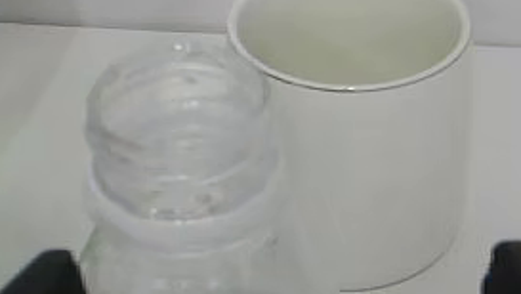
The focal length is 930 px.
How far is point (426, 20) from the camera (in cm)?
32.9
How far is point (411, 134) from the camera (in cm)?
28.9
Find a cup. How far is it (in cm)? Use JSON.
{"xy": [359, 44], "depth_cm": 35.2}
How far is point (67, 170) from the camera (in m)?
0.380
